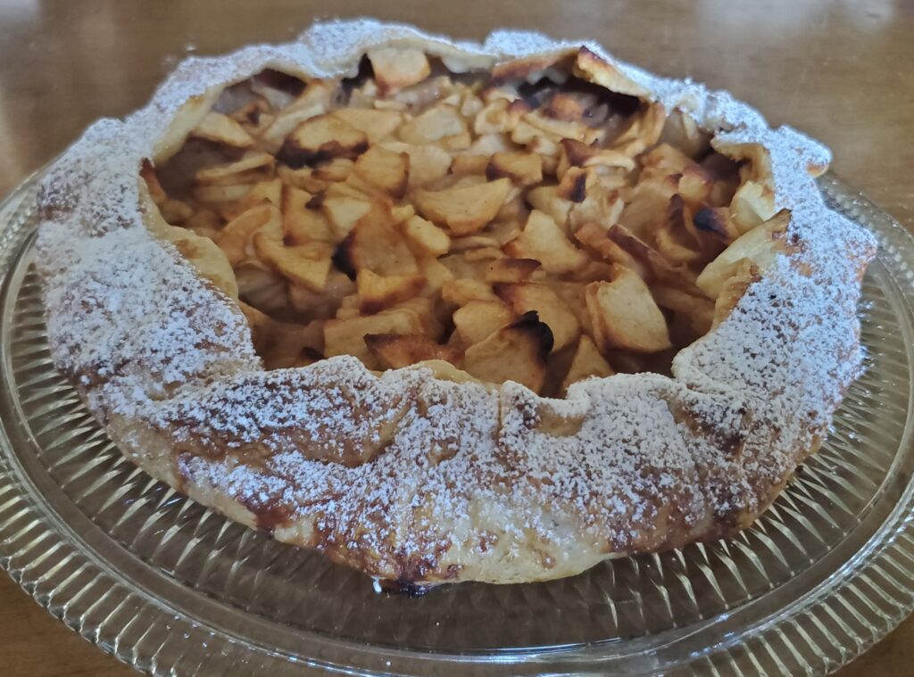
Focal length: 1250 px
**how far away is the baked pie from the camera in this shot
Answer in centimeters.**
41.8

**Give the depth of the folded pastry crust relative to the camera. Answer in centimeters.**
36.5

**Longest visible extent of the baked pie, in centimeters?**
27.0

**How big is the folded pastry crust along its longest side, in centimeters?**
23.6

